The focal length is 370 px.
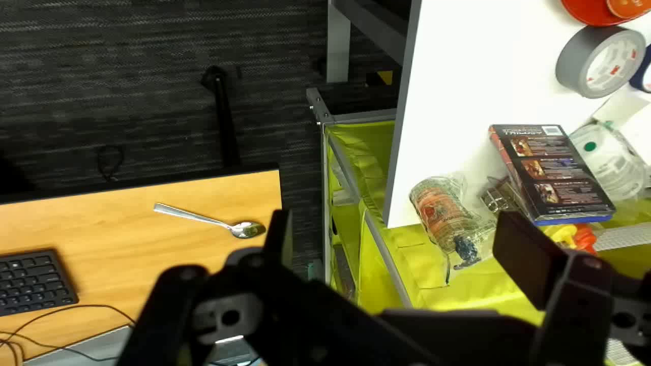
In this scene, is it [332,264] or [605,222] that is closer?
[605,222]

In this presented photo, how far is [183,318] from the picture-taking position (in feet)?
0.29

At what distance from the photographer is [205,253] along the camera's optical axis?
68.8cm

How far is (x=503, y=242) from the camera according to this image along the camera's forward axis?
6.03 inches

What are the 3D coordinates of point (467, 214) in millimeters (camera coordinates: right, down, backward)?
(231, 52, -609)

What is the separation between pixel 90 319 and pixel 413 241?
64.6 centimetres

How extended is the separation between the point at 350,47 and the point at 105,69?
784 mm

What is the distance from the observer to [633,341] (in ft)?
0.37

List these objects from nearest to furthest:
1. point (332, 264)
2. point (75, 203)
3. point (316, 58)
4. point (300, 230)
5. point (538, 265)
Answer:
point (538, 265) → point (75, 203) → point (316, 58) → point (332, 264) → point (300, 230)

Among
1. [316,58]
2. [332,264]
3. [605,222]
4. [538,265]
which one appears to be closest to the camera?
[538,265]

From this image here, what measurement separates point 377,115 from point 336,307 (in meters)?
1.14

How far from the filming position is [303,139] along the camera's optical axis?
1.48 metres

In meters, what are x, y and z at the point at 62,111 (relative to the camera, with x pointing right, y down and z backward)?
(-0.837, -0.228, -1.189)

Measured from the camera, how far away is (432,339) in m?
0.09

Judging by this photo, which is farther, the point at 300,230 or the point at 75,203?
the point at 300,230

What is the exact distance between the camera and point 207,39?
116.9 cm

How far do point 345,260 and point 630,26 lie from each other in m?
0.96

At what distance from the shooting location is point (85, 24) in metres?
1.06

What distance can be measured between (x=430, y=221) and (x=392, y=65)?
2.930 ft

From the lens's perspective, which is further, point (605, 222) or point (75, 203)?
point (605, 222)

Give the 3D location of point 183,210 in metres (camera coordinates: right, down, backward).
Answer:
(-0.238, 0.046, -0.624)

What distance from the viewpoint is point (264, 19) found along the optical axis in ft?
3.85

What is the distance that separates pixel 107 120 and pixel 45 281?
76.0cm
